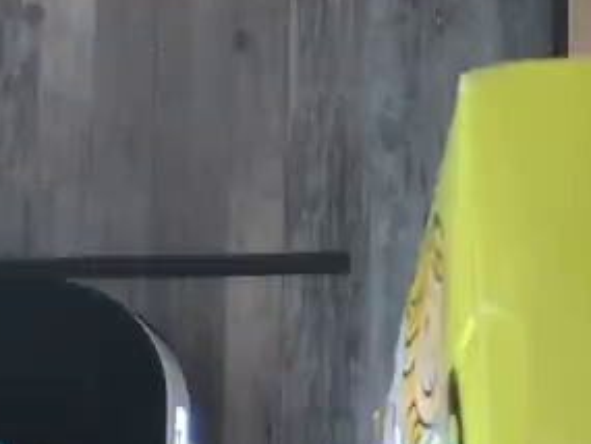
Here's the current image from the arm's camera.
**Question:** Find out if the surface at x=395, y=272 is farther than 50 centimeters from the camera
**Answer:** yes

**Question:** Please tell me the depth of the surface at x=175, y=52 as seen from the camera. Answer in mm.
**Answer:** 1091 millimeters

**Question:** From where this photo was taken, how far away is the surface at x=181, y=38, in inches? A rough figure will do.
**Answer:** 43 inches

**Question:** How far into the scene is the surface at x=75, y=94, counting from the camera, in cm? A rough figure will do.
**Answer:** 109 centimeters

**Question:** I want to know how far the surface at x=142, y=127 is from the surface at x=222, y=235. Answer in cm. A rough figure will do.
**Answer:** 12 centimeters

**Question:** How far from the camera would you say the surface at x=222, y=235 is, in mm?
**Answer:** 1050 millimeters

